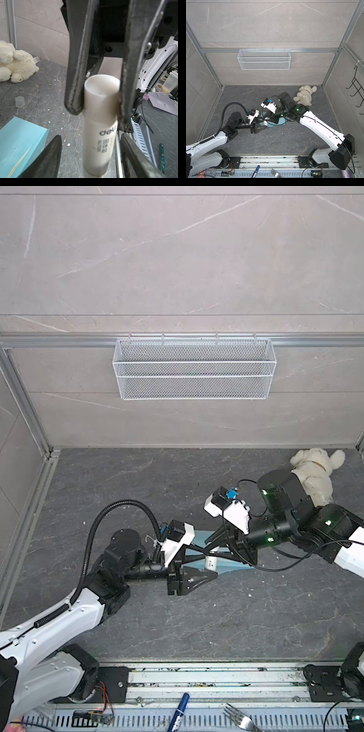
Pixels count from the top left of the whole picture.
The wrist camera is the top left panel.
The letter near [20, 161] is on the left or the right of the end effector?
Looks like left.
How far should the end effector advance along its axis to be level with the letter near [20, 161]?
7.4 centimeters from the fingertips.
